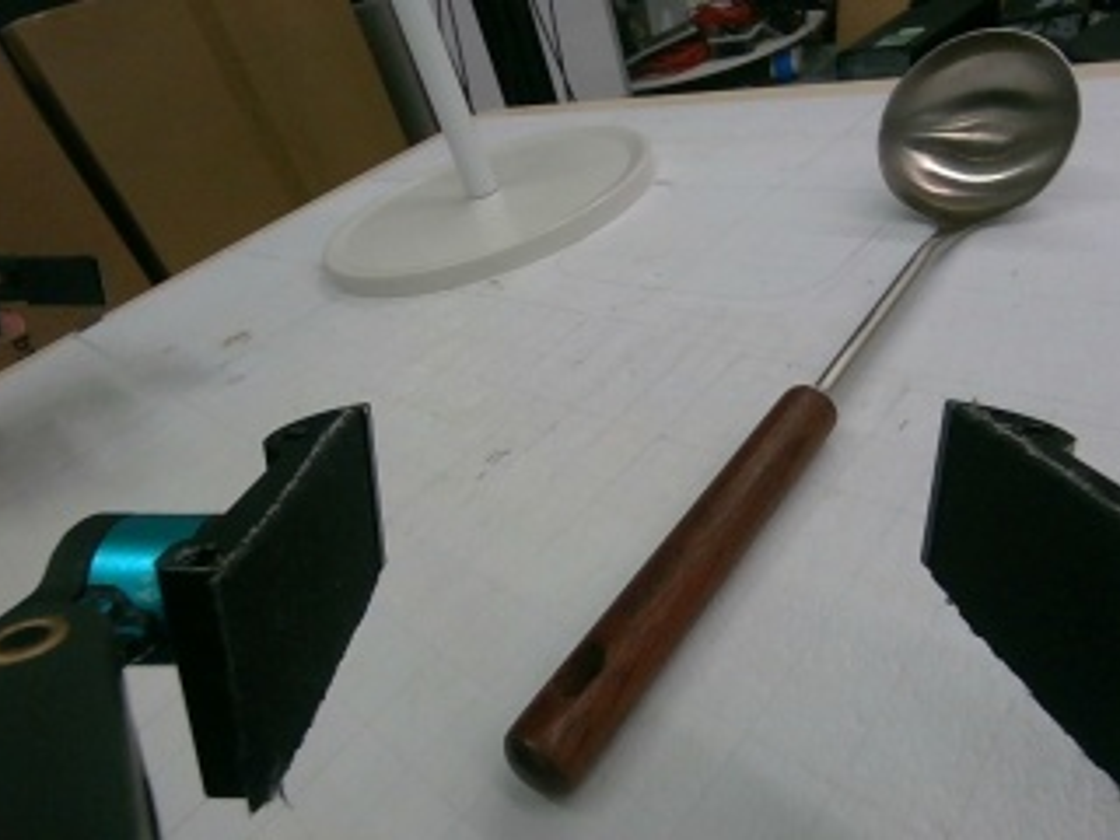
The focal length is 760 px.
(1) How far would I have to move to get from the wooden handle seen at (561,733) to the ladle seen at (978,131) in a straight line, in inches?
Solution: 10.5 inches
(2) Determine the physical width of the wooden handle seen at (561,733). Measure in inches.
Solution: 0.6 inches
